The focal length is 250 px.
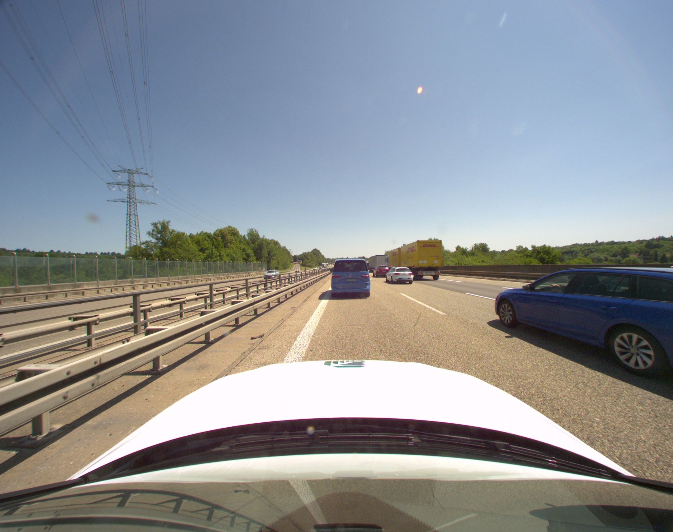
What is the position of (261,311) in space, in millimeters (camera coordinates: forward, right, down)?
(7944, -2510, 1466)

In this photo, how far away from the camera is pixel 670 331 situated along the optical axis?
305cm

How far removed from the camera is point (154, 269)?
3243cm

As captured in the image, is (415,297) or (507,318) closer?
(507,318)

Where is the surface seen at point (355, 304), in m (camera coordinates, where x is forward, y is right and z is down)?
(9.83, 0.55, 1.54)

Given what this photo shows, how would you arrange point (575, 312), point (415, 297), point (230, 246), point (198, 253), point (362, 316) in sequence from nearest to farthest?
1. point (575, 312)
2. point (362, 316)
3. point (415, 297)
4. point (198, 253)
5. point (230, 246)

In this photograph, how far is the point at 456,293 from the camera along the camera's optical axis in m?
13.3

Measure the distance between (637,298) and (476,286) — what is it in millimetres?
14800

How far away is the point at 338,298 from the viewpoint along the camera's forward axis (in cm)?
1184

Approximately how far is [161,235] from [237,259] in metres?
21.6

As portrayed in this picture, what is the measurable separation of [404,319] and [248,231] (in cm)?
7982

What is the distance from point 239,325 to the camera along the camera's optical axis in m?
6.08

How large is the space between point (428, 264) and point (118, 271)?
32.5 m

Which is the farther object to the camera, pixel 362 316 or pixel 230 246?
pixel 230 246

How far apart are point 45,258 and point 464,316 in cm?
3106

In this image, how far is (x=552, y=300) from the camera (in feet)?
15.8

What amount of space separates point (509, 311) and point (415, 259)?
20.6 meters

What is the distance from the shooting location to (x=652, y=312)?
10.6 feet

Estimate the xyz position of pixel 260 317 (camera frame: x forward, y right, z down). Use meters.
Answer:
(7.01, -2.25, 1.44)

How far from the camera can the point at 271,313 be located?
24.7 ft

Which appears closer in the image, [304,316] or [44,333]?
[44,333]

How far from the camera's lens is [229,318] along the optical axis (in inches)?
196

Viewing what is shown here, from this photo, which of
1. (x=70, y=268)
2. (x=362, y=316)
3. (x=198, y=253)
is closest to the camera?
(x=362, y=316)
